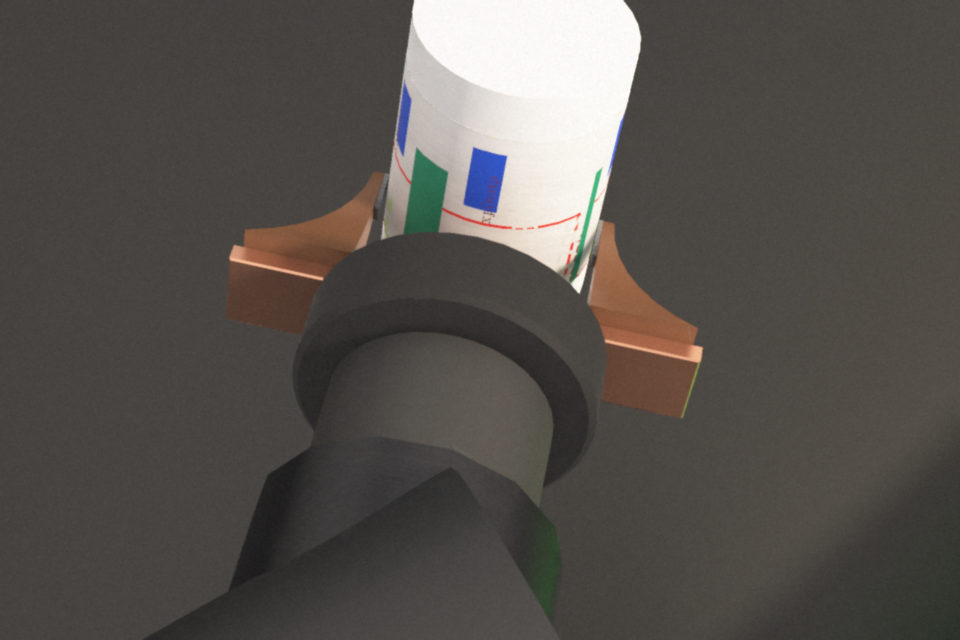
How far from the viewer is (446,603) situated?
1.333ft

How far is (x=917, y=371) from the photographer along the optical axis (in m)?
0.887

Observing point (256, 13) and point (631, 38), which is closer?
point (631, 38)

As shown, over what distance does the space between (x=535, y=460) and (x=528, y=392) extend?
0.059ft

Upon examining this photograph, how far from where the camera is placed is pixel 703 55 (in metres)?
0.921

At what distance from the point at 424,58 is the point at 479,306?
0.244 feet

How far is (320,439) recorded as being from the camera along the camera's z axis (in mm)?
494

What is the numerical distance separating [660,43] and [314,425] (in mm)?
433

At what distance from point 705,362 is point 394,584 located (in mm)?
494

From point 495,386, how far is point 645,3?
467mm

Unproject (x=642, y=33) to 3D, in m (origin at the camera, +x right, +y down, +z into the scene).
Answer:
(0.076, -0.134, 0.924)

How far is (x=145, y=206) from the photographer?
2.986 feet

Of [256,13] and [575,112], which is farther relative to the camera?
[256,13]

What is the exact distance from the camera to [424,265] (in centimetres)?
50.5

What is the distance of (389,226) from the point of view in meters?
0.581

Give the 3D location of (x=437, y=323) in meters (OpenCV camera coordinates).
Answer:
(-0.011, 0.001, 0.504)

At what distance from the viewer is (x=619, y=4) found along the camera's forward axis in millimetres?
551

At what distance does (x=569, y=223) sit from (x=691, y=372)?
2.23 inches

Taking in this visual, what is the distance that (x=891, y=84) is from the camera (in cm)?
91.6

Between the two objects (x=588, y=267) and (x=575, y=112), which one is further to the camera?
(x=588, y=267)

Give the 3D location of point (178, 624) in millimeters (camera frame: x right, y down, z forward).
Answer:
(-67, 68, 440)
